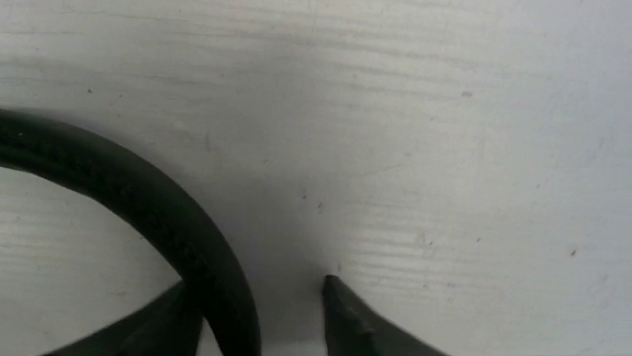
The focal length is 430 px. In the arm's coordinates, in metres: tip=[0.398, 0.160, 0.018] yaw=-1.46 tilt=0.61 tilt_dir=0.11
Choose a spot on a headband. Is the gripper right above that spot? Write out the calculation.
Headband: at (150, 211)
Spot straight below the gripper: (263, 284)
Offset right in the image ~ -0.031 m
Offset up in the image ~ 0.032 m
Image right, in the arm's axes = (cos(yaw), sin(yaw)) = (cos(-1.46), sin(-1.46)) = (0.111, -0.994)
Image up, in the arm's axes = (-sin(yaw), cos(yaw)) = (0.994, 0.111)
Move = offset right * image right + offset up * image up = -0.031 * (0.111, -0.994) + 0.032 * (0.994, 0.111) = (0.028, 0.034) m
New position = tip + move = (0.398, 0.160) + (0.028, 0.034) = (0.426, 0.194) m
Length of the move = sqrt(0.028**2 + 0.034**2) = 0.044 m
Lined up (within 0.02 m)? 0.044 >= 0.02, so no
